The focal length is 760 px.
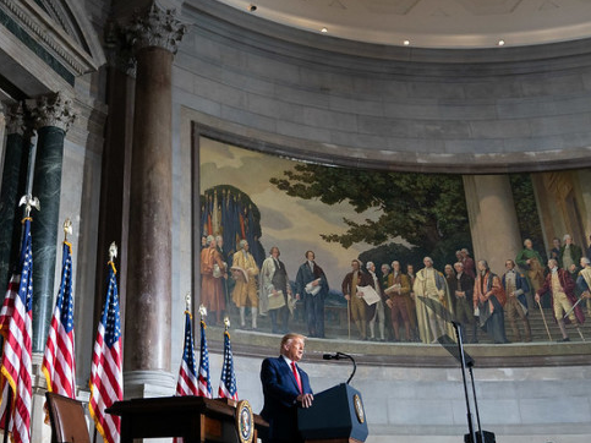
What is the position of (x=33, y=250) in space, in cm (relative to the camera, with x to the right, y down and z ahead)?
(-327, 36, 933)

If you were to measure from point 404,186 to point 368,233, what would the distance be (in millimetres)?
1254

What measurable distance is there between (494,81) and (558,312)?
16.3 ft

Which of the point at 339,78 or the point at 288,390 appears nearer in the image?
the point at 288,390

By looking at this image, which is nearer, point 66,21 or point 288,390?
point 288,390

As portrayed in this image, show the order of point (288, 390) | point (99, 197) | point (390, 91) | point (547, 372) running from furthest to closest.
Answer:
point (390, 91) > point (547, 372) > point (99, 197) > point (288, 390)

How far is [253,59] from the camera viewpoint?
14111 mm

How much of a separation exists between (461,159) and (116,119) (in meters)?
6.73

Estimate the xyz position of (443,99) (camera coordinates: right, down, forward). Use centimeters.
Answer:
(295, -243, 1523)

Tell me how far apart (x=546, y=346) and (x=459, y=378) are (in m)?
1.59

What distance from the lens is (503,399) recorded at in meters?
12.6

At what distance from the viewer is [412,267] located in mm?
13502

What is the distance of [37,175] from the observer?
9.72m

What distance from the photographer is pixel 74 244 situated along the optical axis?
10.2 metres

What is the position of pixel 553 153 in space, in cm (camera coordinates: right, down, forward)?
(488, -128, 1453)

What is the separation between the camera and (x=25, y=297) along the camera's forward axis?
6.60 metres

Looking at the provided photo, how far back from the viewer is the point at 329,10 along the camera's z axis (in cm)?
1529

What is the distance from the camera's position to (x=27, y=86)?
388 inches

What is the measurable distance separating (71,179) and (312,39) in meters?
6.04

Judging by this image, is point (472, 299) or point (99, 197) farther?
point (472, 299)

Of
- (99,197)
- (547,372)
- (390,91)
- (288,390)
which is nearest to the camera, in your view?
(288,390)

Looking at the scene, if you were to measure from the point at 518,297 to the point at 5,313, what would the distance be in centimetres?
945

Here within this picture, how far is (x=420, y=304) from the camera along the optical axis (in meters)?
13.2
